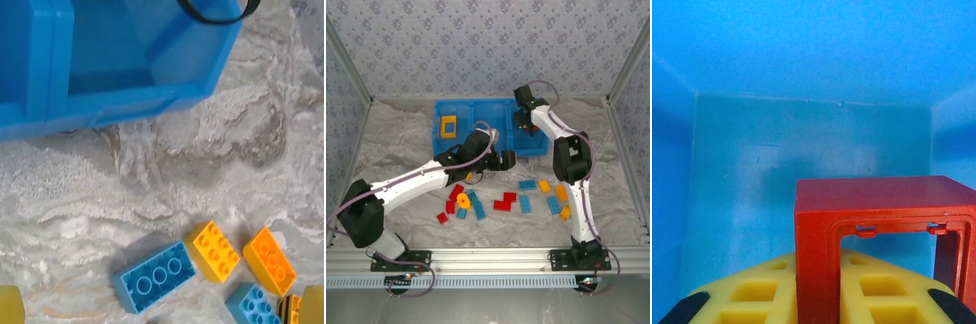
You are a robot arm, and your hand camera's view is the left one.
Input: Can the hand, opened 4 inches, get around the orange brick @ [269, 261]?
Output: Yes
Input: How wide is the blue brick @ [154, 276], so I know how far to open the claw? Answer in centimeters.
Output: The blue brick @ [154, 276]: about 3.3 centimeters.
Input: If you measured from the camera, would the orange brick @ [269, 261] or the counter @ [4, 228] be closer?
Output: That would be the counter.
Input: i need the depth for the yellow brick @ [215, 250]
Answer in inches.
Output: About 11.9 inches.
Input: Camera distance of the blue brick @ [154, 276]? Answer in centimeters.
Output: The blue brick @ [154, 276] sits about 26.5 centimeters away.
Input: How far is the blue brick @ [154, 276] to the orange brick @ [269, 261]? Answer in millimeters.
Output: It's about 135 millimeters.
